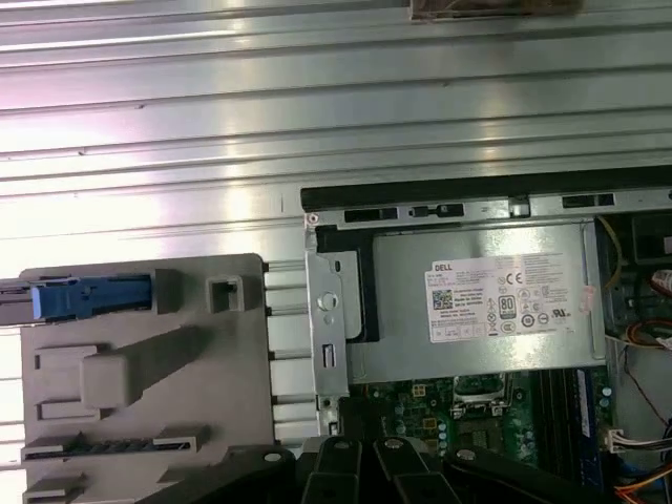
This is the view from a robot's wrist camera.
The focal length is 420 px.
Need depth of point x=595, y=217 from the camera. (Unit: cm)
22.2
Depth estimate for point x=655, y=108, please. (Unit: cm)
38.2
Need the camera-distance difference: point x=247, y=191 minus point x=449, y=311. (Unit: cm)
15.9
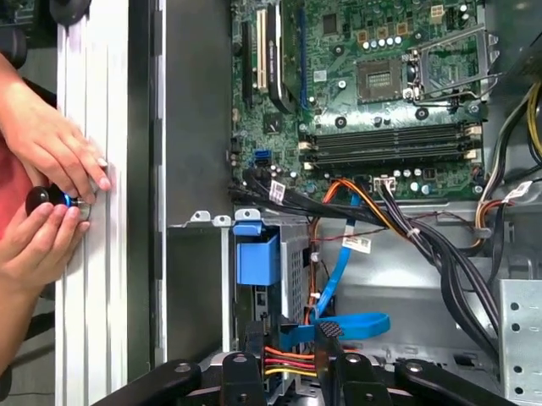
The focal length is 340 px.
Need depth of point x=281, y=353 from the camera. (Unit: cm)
20.7
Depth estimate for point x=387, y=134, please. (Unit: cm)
31.8
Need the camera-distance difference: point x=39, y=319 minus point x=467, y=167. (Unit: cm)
52.9
